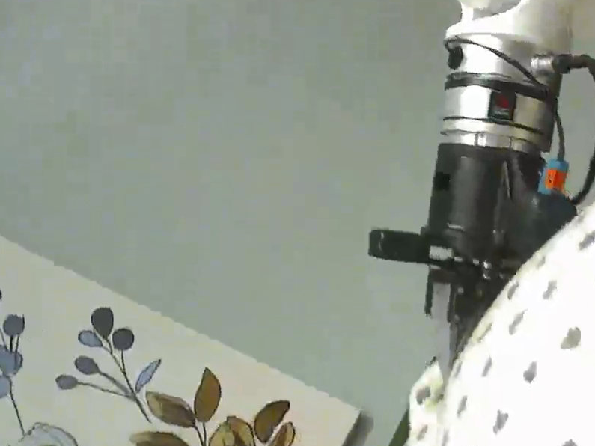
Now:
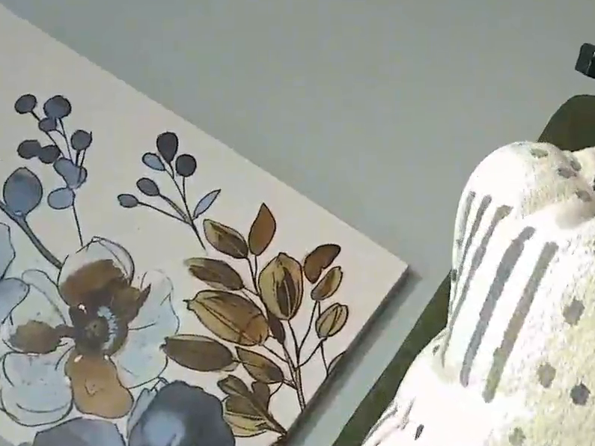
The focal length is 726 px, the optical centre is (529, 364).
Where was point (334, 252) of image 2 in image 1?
[283, 408]
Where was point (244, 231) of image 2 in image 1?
[189, 399]
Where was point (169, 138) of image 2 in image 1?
[104, 313]
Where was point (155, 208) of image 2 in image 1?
[95, 386]
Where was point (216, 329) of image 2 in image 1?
out of view
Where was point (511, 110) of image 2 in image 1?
hidden
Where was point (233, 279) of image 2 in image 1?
out of view
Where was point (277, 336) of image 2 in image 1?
out of view
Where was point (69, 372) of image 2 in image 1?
out of view
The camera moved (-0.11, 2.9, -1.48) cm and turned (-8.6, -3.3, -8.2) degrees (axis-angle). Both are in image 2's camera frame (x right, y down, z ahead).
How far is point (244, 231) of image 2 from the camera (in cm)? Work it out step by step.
In image 1: (189, 399)
Lens distortion: too large to triangulate
Depth by eye ≈ 122.8 cm
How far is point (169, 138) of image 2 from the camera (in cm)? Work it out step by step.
In image 1: (104, 313)
Lens distortion: too large to triangulate
Depth by eye ≈ 124.3 cm
